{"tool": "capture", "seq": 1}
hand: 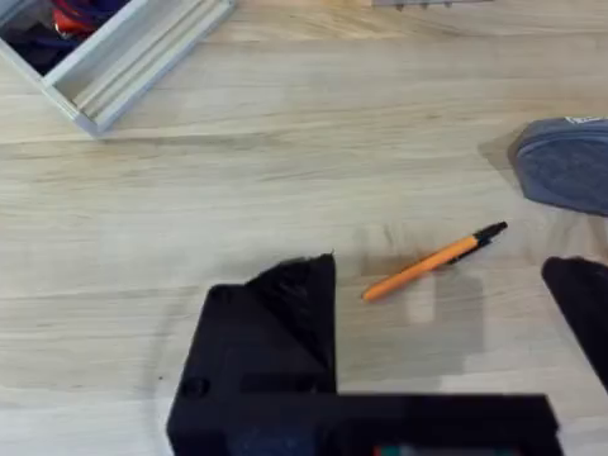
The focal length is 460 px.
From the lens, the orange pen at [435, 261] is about 15.9 in away.
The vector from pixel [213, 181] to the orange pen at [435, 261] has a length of 8.4 in.
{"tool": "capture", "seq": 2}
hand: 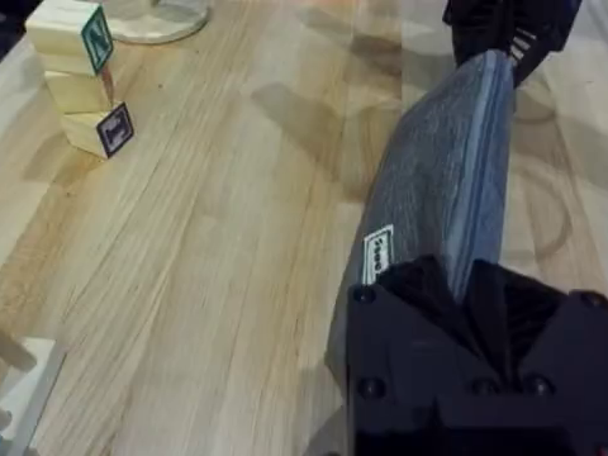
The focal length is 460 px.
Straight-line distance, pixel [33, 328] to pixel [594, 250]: 13.6 in.
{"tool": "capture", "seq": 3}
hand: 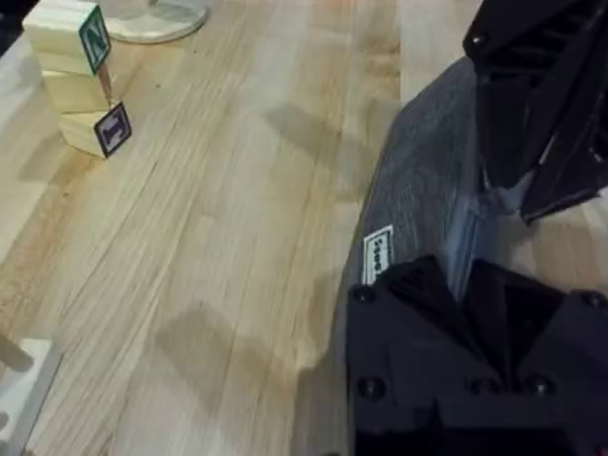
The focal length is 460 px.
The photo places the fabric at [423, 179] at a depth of 8.5 in.
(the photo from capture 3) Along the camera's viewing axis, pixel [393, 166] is 9.4 in out.
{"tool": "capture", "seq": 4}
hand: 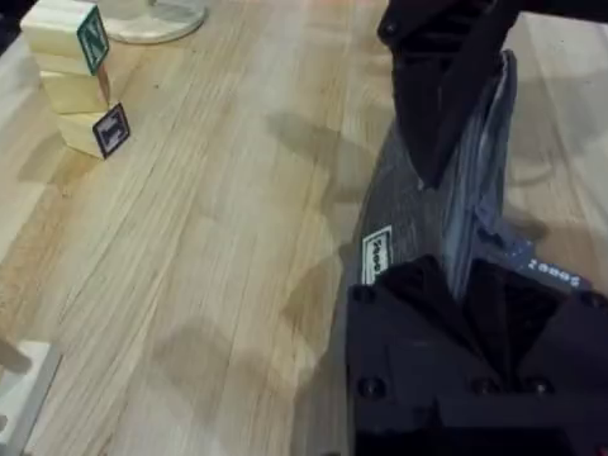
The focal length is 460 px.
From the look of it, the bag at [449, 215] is 7.4 in from the camera.
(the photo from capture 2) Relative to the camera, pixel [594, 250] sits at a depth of 11.9 in.
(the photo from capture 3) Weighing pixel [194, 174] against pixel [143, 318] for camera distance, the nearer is pixel [143, 318].
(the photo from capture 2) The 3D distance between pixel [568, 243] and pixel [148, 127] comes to 12.1 in.
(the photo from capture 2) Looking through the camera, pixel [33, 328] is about 9.9 in away.
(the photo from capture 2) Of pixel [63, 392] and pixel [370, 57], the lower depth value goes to pixel [63, 392].
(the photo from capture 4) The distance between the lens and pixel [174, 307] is 10.3 in.
